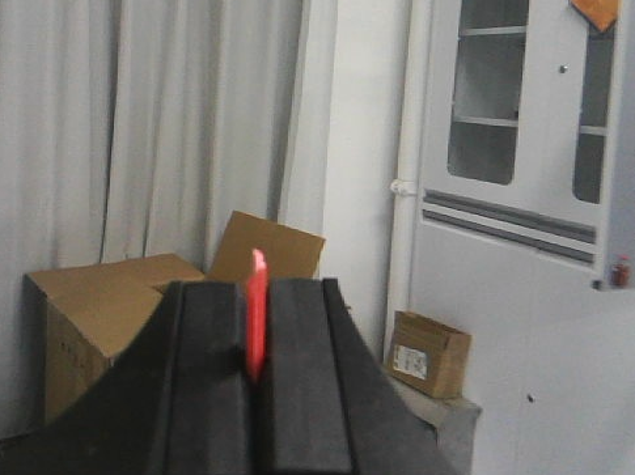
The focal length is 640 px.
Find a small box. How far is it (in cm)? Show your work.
Pixel: (424, 352)
Edge pixels: (389, 349), (466, 363)
Size in the image = sqrt((466 - 389)**2 + (363 - 349)**2) = 78 px
Real size ~ 22.2 cm
Depth = focal length * real size / size in the image = 640 * 22.2 / 78 = 182.2 cm
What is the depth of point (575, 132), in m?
1.596
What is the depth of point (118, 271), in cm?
185.6
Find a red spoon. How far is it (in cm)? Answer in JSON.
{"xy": [257, 313], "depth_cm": 9.2}
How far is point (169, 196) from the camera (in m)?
2.004
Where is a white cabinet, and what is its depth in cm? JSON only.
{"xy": [529, 164], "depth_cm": 170.6}
